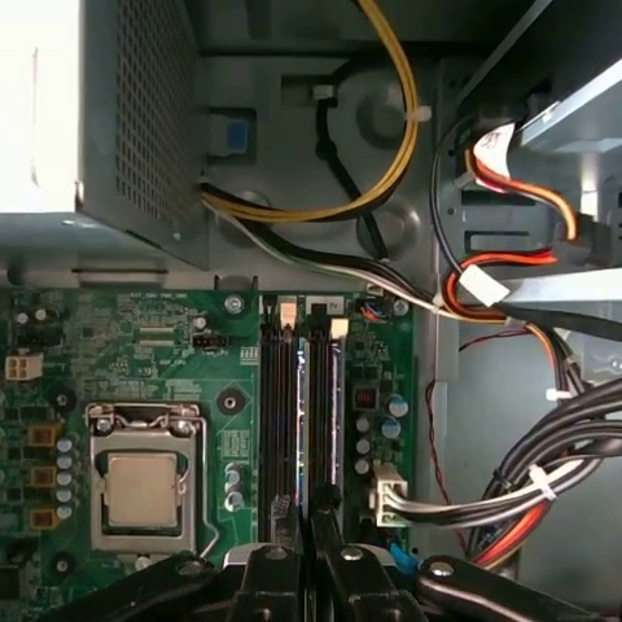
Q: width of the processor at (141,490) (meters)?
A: Approximately 0.032m
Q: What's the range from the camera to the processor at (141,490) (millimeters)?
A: Approximately 222mm
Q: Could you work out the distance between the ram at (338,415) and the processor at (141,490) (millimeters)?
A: Approximately 92mm
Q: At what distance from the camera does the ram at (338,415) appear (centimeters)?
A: Approximately 20.4cm
